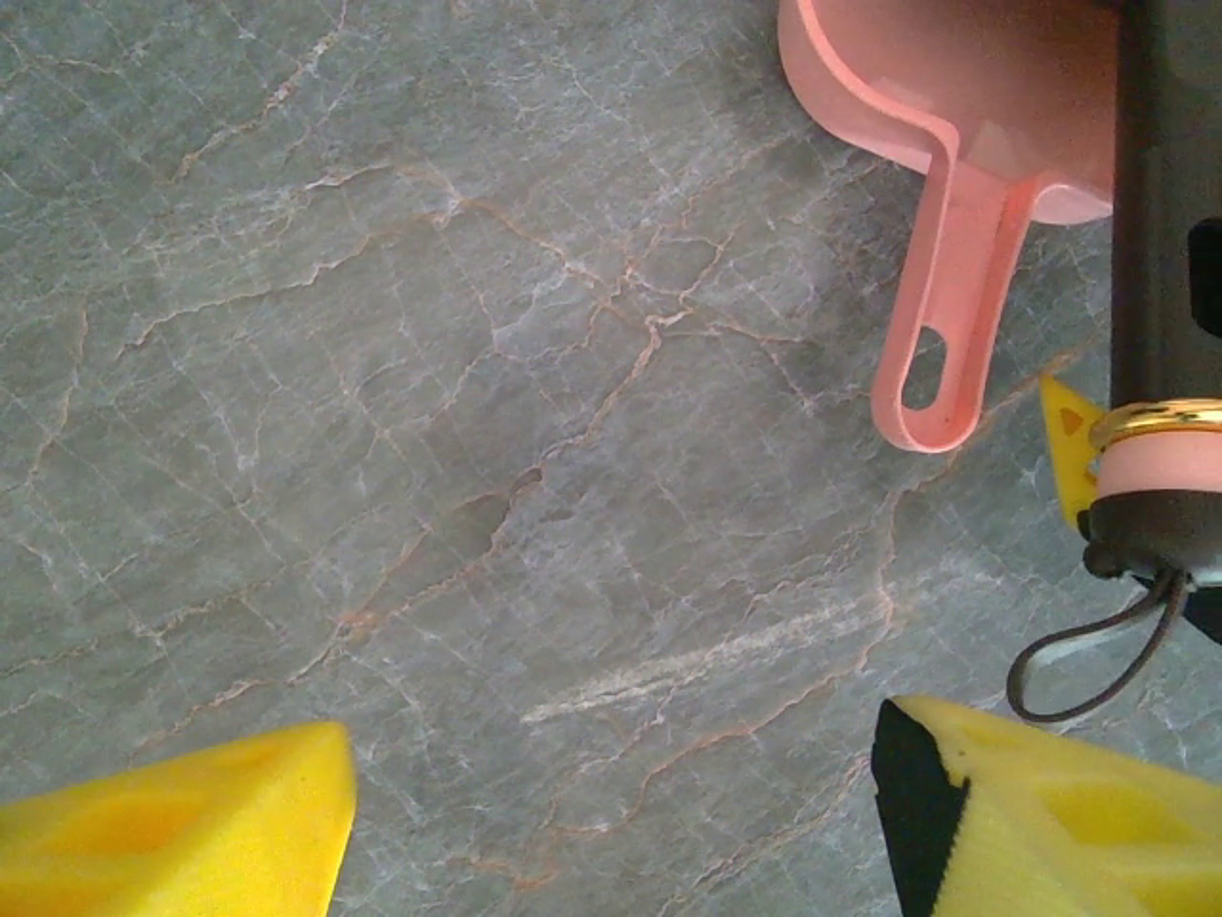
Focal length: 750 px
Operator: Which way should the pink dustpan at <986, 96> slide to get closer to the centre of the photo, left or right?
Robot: Left.
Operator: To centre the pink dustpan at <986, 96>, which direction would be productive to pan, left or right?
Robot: Right.
